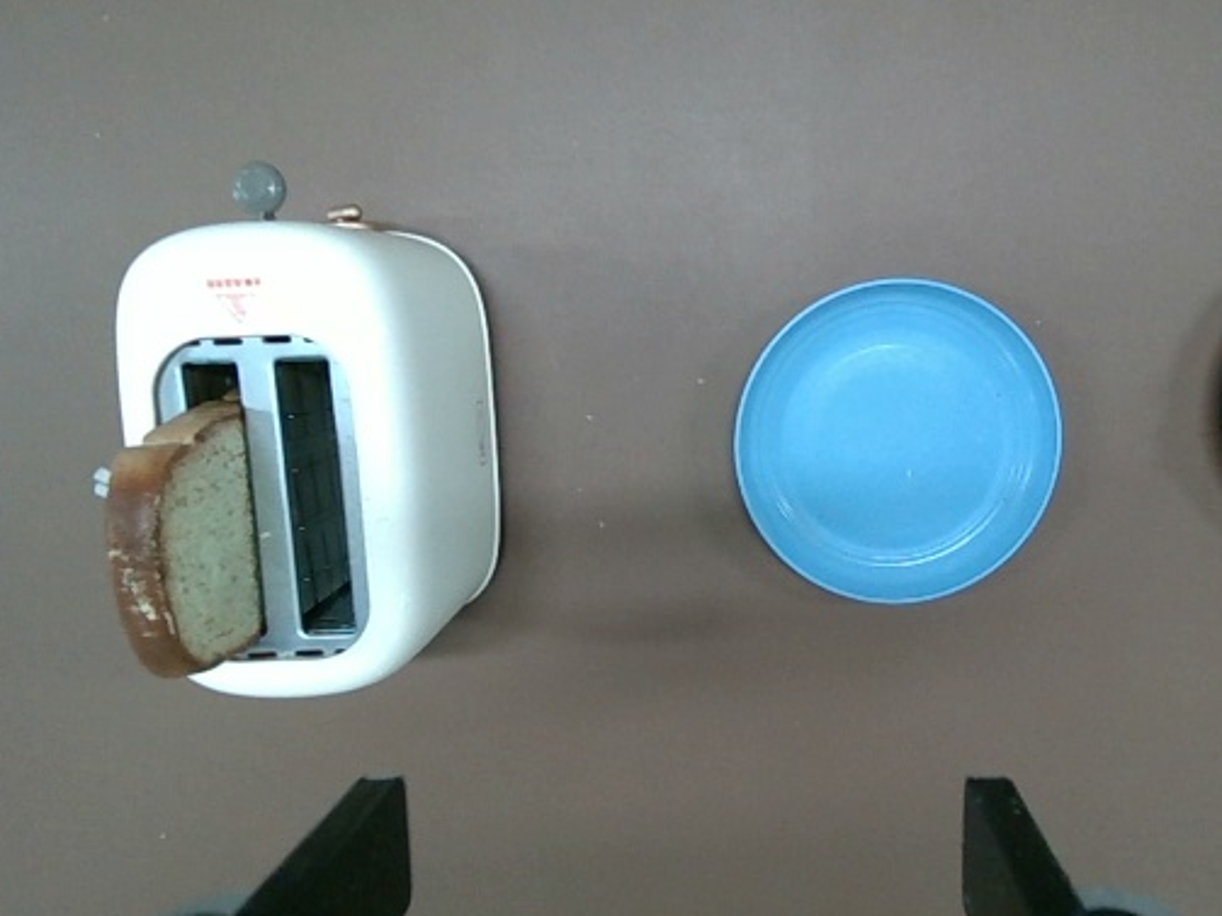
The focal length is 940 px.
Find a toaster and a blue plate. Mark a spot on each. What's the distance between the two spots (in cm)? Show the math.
Toaster: at (343, 326), depth ≈ 41.7 cm
Blue plate: at (900, 406), depth ≈ 58.4 cm
Offset across the image ≈ 27.5 cm
Depth offset = 58.4 - 41.7 = 16.7 cm
Distance = √(offset across the image² + depth offset²) = √(27.5² + 16.7²) = 32.2 cm
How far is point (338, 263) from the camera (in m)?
0.42
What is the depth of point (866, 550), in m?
0.59
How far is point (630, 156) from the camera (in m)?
0.56
